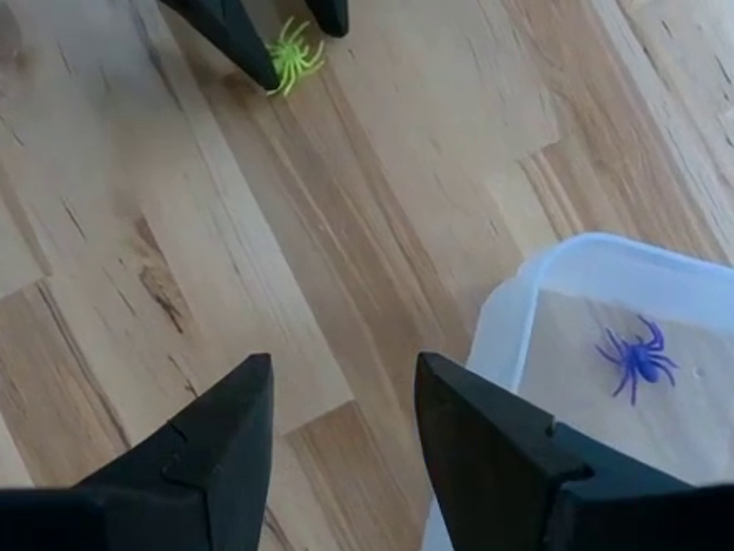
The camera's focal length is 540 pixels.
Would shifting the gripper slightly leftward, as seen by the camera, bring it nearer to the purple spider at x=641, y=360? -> no
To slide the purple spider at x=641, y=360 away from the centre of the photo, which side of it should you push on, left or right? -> left
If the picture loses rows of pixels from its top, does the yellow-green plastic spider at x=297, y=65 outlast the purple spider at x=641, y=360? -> no
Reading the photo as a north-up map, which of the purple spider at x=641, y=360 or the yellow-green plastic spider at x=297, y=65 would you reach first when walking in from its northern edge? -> the yellow-green plastic spider
